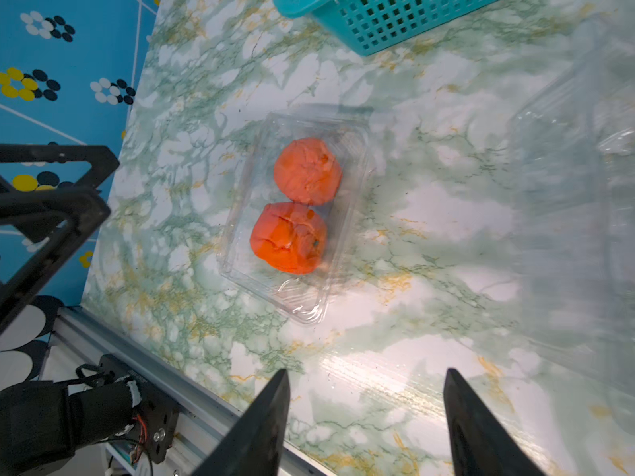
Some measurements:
**Question:** What's the left/right, up/down, in/out move that gets the jaws onto the teal basket @ (372, 24)?
A) 0 inches to the right, 6 inches down, 10 inches forward
B) 0 inches to the right, 6 inches up, 10 inches forward
**Answer:** B

**Question:** What side-to-side motion aligns the claw with the container @ (295, 292)?
A) 3 inches to the right
B) 3 inches to the left
**Answer:** B

**Question:** How much reach is still needed along the approach axis to get level with the orange @ (287, 239)?
A) 6 inches
B) 10 inches
C) 17 inches
D) 27 inches
**Answer:** A

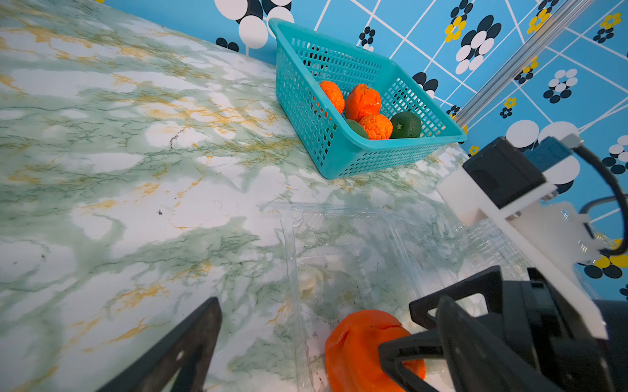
**Question:** What's the left/right, up/down, in/out move that gets the jaws onto the teal basket @ (315, 57)?
A) 1 inch to the left, 4 inches down, 16 inches forward
B) 1 inch to the left, 4 inches up, 16 inches forward
**Answer:** B

**Question:** What side-to-side motion aligns the claw with the orange @ (363, 105)?
A) 3 inches to the left
B) 3 inches to the right
**Answer:** B

**Question:** How much reach is still needed along the approach axis to get level with the container @ (365, 259)?
A) 3 inches
B) 6 inches
C) 12 inches
**Answer:** B

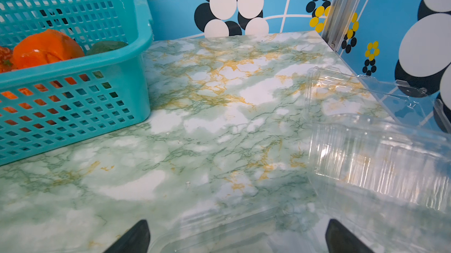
**Question:** What's the left/right, up/down, in/out move that gets the jaws onto the teal basket @ (32, 110)?
A) 7 inches to the left, 1 inch up, 4 inches forward
B) 7 inches to the left, 1 inch down, 4 inches forward
C) 7 inches to the right, 1 inch down, 4 inches forward
D) 7 inches to the right, 1 inch up, 4 inches forward
**Answer:** A

**Question:** What side-to-side motion aligns the claw with the orange @ (47, 47)?
A) 10 inches to the right
B) 10 inches to the left
**Answer:** B

**Question:** How much reach is still needed along the approach axis to get level with the orange @ (47, 47)?
A) 4 inches
B) 8 inches
**Answer:** B

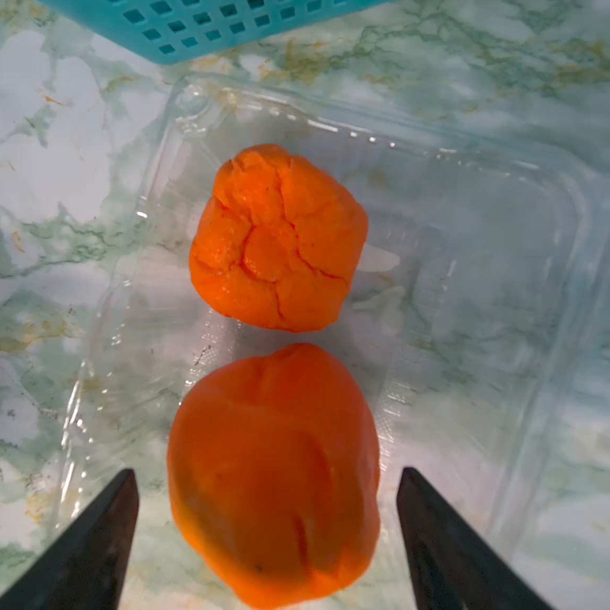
**Question:** What's the left/right, up/down, in/out move that gets the jaws onto the orange @ (282, 231)?
A) 0 inches to the right, 2 inches down, 2 inches forward
B) 0 inches to the right, 2 inches up, 2 inches forward
**Answer:** B

**Question:** What side-to-side motion aligns the claw with the container @ (454, 331)?
A) 3 inches to the left
B) 3 inches to the right
**Answer:** B

**Question:** How much reach is still needed along the approach axis to get level with the teal basket @ (173, 20)?
A) 4 inches
B) 2 inches
C) 3 inches
D) 6 inches
**Answer:** A

